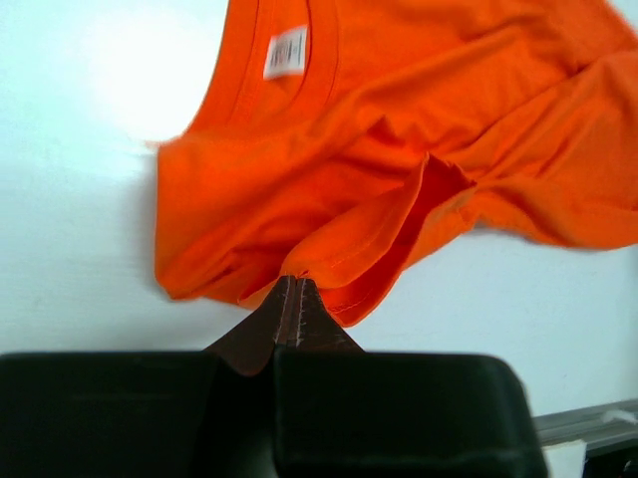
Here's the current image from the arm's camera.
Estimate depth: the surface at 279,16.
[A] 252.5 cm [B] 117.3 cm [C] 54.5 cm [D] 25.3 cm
D
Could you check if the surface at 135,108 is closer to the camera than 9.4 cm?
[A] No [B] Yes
A
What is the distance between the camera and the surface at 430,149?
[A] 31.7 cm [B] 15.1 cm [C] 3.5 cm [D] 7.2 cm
A
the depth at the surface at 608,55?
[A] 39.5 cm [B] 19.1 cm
A
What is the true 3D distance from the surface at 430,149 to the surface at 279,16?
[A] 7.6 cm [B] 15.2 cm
B
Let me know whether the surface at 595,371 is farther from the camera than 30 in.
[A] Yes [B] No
B
